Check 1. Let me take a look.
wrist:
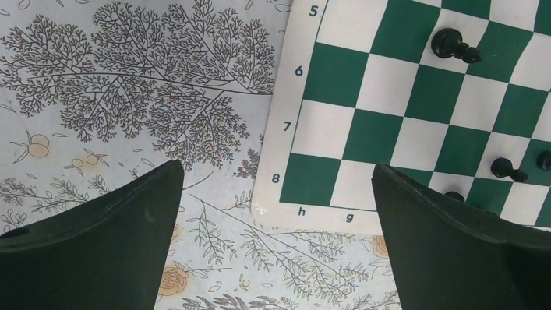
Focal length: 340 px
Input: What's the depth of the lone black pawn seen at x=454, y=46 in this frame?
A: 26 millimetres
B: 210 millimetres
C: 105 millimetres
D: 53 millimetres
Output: B
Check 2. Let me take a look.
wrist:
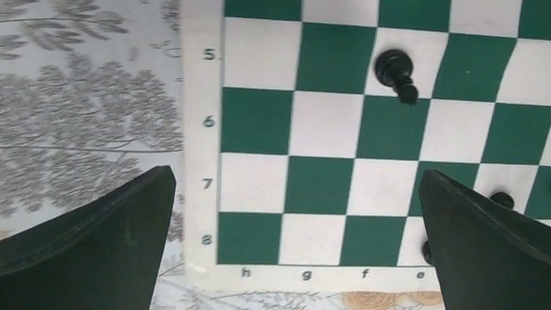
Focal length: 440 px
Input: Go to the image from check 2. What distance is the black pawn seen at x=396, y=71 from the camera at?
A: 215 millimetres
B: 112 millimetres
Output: A
